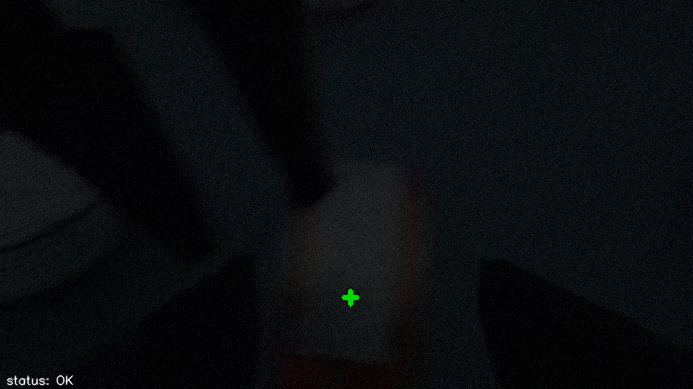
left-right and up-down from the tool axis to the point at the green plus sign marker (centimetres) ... 1 left, then 1 down
